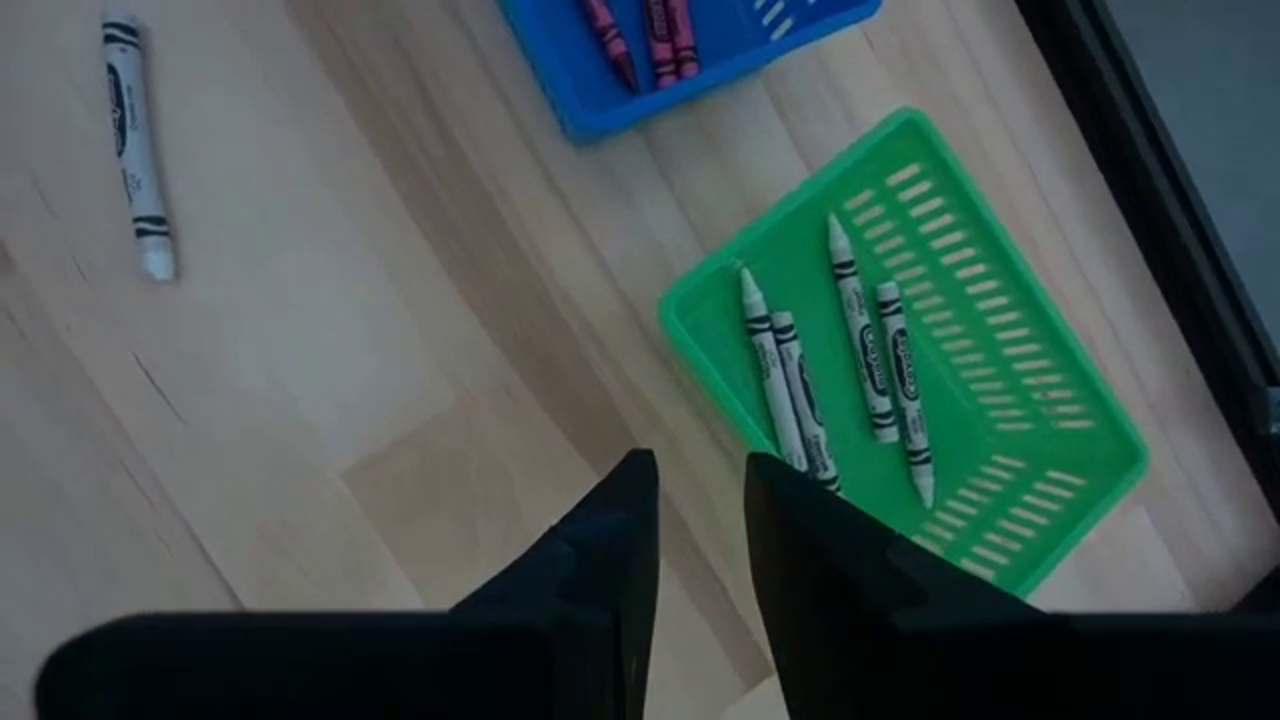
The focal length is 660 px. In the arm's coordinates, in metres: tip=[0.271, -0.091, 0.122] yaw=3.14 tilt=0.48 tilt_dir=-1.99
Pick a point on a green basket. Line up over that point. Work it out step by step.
Green basket: at (1001, 401)
Where the gripper would land: (598, 442)
Offset right in the picture ≈ 0.159 m
Offset up in the picture ≈ 0.015 m
Picture right, in the arm's axes = (cos(yaw), sin(yaw)) = (cos(3.14), sin(3.14)) = (-1.000, 0.002)
Picture up, in the arm's axes = (-sin(yaw), cos(yaw)) = (-0.002, -1.000)
Move = offset right * picture right + offset up * picture up = 0.159 * (-1.000, 0.002) + 0.015 * (-0.002, -1.000) = (-0.159, -0.015) m
New position = tip + move = (0.271, -0.091) + (-0.159, -0.015) = (0.112, -0.106) m
Distance to move = sqrt((-0.159)^2 + (-0.015)^2) = 0.160 m
Lined up already (within 0.02 m)? 0.160 >= 0.02, so no
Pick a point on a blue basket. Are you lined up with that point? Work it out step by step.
Blue basket: at (601, 91)
Where the gripper would land: (598, 442)
Offset right in the picture ≈ -0.001 m
Offset up in the picture ≈ 0.129 m
Picture right, in the arm's axes = (cos(yaw), sin(yaw)) = (cos(3.14), sin(3.14)) = (-1.000, 0.002)
Picture up, in the arm's axes = (-sin(yaw), cos(yaw)) = (-0.002, -1.000)
Move = offset right * picture right + offset up * picture up = -0.001 * (-1.000, 0.002) + 0.129 * (-0.002, -1.000) = (0.001, -0.129) m
New position = tip + move = (0.271, -0.091) + (0.001, -0.129) = (0.272, -0.220) m
Distance to move = sqrt(0.001^2 + (-0.129)^2) = 0.129 m
Lined up (within 0.02 m)? 0.129 >= 0.02, so no
